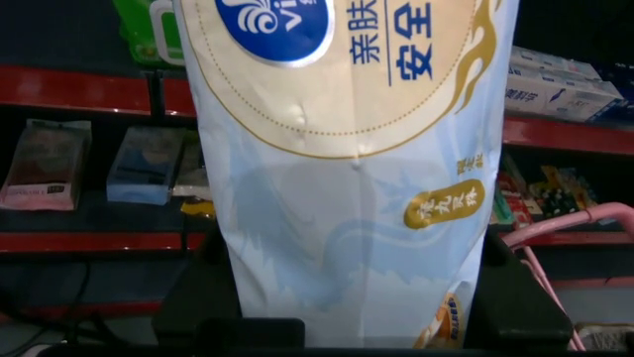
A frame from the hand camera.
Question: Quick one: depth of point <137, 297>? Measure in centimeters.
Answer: 99.3

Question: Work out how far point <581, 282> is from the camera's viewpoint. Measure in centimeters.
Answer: 123.8

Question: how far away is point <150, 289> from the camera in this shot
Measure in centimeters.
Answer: 100.7

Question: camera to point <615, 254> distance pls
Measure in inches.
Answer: 50.6

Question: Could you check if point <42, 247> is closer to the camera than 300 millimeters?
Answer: No.

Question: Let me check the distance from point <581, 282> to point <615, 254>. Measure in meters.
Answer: 0.200

